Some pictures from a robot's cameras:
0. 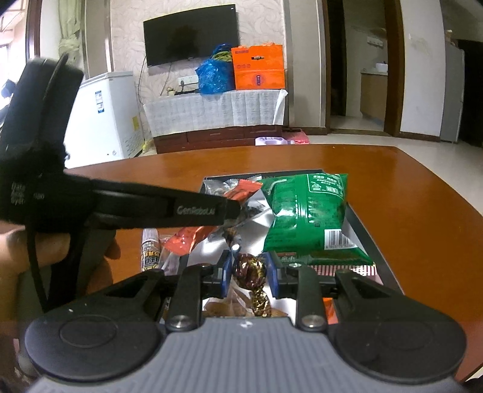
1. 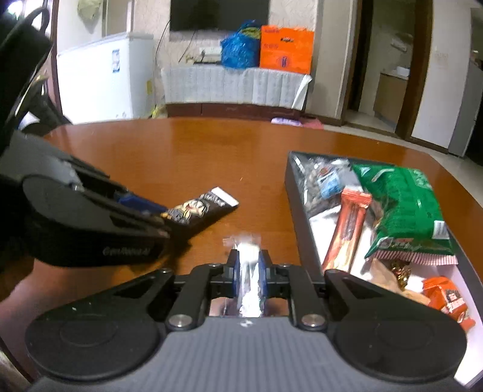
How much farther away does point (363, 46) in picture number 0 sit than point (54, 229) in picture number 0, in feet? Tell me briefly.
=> Point (363, 46) in picture number 0 is farther by 8 ft.
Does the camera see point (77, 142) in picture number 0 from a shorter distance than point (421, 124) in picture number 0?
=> Yes.
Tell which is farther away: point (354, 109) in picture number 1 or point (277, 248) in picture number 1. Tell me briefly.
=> Point (354, 109) in picture number 1 is deeper.
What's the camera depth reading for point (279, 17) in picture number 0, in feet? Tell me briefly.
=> I'd estimate 5 ft.
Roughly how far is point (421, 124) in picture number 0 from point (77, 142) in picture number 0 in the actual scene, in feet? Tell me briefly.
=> It comes to 13 ft.
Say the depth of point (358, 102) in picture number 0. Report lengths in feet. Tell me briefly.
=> The camera is 10 ft from point (358, 102) in picture number 0.
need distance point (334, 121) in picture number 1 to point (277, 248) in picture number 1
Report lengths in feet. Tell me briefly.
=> Just about 8 ft.
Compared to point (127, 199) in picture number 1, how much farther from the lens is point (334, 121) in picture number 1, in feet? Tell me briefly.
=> About 6 ft.
